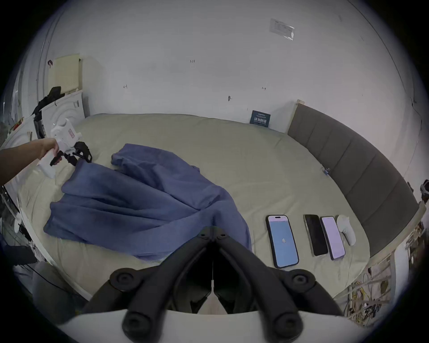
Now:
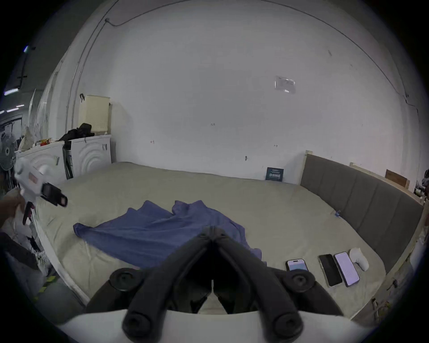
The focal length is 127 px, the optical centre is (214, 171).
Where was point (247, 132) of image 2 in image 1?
[232, 71]
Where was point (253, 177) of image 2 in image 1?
[235, 119]
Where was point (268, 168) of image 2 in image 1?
[253, 111]
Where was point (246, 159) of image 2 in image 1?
[229, 99]
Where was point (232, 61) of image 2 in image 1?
[221, 0]
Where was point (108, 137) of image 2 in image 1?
[80, 93]
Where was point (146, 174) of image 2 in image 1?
[117, 121]
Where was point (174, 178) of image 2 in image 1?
[147, 121]
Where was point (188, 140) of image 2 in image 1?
[164, 80]
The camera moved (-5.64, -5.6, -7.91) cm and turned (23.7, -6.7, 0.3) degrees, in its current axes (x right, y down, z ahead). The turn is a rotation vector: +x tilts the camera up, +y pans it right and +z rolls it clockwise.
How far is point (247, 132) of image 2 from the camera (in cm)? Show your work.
Match in image 1: (232, 71)
Lens distortion: too large to triangulate
Estimated depth ≈ 110.0 cm
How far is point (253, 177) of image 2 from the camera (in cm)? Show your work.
Match in image 1: (235, 119)
Lens distortion: small
With the camera's turn undone = (235, 119) rotated by (-23.7, 6.7, -0.3) degrees = (248, 174)
Disparity in x = 248 − 253 = -5 px, too small to triangulate
Estimated depth ≈ 119.2 cm
